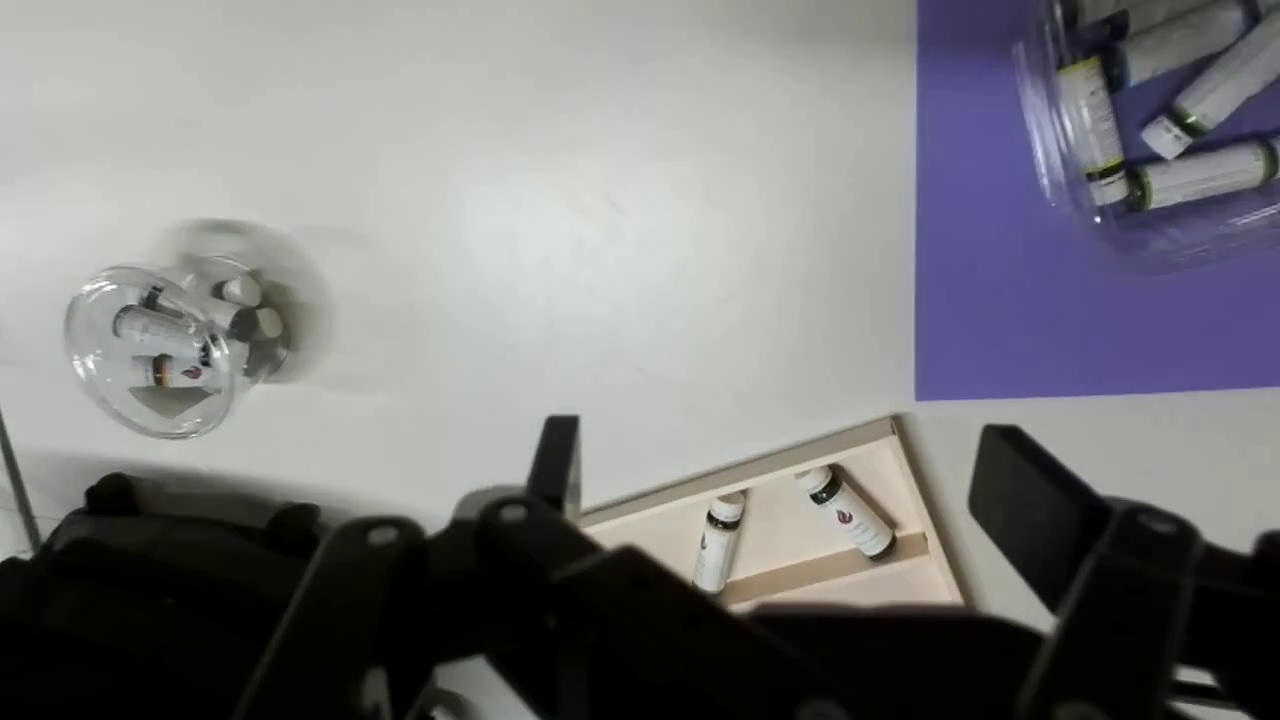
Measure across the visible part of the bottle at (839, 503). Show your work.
Real size ≈ 7.7 cm
Opposite edges: (807, 471), (888, 552)
Size in the image = √((888 − 807)² + (552 − 471)²) = 115 px
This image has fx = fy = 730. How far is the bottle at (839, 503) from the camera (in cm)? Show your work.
Depth = focal length × real size / size in the image = 730 × 7.7 / 115 = 48.9 cm
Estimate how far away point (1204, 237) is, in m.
0.40
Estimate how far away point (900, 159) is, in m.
0.42
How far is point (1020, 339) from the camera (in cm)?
44.1
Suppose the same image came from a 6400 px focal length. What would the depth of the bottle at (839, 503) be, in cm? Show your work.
Depth = focal length × real size / size in the image = 6400 × 7.7 / 115 = 428.5 cm
